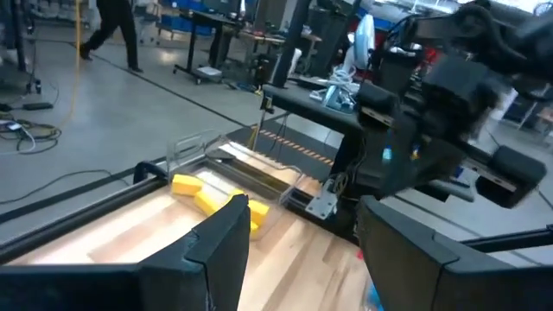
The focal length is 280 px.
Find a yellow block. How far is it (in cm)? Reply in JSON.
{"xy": [187, 185], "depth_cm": 58.0}
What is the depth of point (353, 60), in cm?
92.6
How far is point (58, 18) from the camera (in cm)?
468.9
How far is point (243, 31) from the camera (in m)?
4.66
